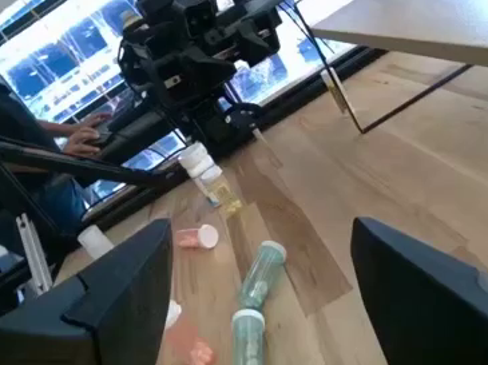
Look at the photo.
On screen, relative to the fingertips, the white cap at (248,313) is lower.
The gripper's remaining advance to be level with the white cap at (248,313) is 18 centimetres.
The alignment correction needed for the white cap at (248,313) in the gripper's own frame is 1 centimetre to the right and 18 centimetres down.
